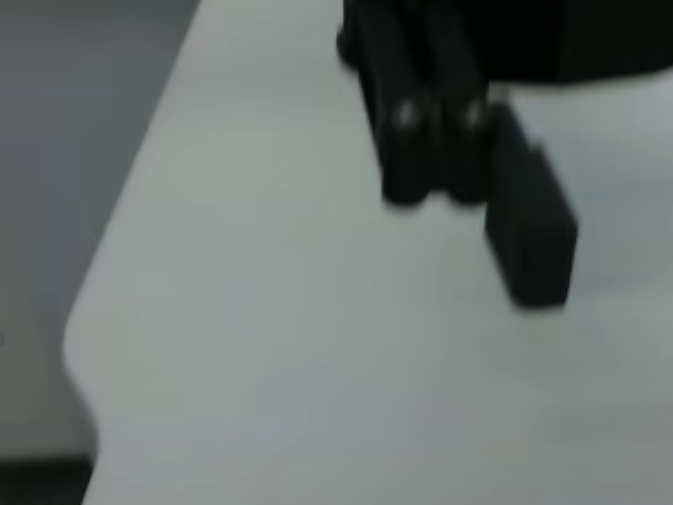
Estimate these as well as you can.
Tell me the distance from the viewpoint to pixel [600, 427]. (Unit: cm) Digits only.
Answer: 34
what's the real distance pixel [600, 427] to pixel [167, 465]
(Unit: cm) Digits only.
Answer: 11
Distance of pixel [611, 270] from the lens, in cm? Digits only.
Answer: 39
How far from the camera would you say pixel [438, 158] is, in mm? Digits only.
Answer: 219
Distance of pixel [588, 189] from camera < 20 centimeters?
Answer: no
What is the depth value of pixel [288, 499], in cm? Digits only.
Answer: 33
